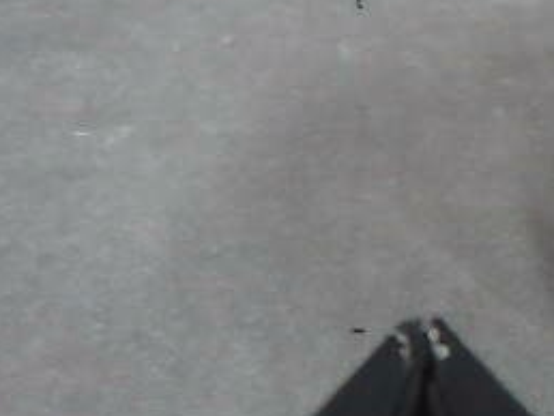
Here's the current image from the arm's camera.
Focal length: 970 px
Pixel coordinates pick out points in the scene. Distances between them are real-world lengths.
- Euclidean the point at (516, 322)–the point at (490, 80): 16 centimeters
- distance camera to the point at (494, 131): 39 centimeters
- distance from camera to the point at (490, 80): 42 centimeters
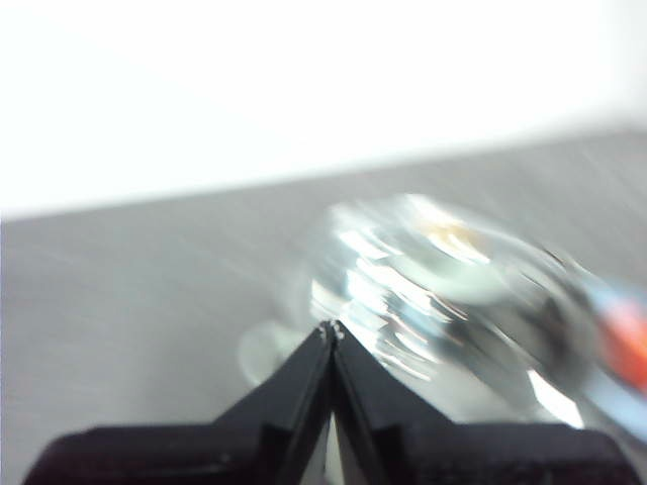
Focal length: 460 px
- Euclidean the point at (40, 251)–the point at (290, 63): 47 centimeters
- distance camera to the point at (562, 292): 40 centimeters
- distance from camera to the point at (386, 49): 81 centimeters
